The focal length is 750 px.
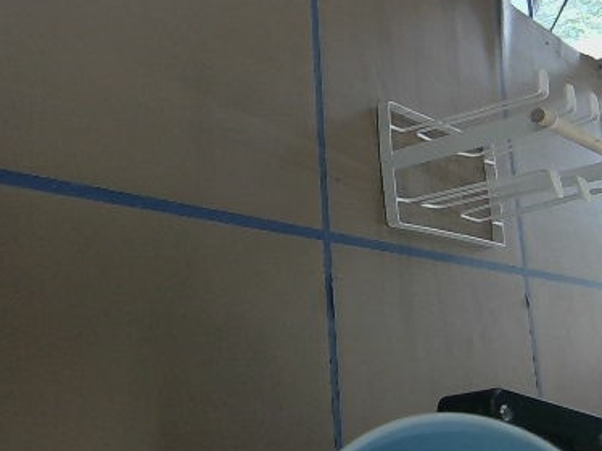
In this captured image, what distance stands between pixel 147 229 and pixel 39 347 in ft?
0.390

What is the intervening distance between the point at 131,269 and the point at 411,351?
1.145 feet

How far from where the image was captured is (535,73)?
1.141 m

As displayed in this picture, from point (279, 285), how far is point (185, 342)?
0.374 feet

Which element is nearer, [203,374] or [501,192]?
[203,374]

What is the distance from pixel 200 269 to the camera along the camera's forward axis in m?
0.566

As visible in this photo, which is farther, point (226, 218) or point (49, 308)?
point (226, 218)

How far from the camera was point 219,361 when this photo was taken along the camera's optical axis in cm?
56.6

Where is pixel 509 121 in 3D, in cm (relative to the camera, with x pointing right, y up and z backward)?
(18.8, 9.5, -69.8)

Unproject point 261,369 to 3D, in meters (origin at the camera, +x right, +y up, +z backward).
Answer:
(-0.032, -0.114, -0.599)

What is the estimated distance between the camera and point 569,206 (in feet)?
3.751

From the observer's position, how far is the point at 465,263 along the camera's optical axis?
2.881 ft

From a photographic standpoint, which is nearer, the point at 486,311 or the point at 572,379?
the point at 486,311

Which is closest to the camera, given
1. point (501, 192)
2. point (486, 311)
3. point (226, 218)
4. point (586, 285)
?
point (226, 218)

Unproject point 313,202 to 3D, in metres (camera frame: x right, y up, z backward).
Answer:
(0.011, 0.021, -0.686)

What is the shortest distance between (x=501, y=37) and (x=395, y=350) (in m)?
0.541

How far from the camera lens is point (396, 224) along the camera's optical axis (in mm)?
778

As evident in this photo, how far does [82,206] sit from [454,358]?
0.477 meters

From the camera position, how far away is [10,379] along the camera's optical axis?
0.435 metres

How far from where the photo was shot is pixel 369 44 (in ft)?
2.638

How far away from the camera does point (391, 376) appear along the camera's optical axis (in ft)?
2.398

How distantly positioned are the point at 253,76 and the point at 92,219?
22.2 centimetres

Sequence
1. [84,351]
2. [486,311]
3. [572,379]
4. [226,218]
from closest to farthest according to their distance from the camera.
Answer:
[84,351]
[226,218]
[486,311]
[572,379]
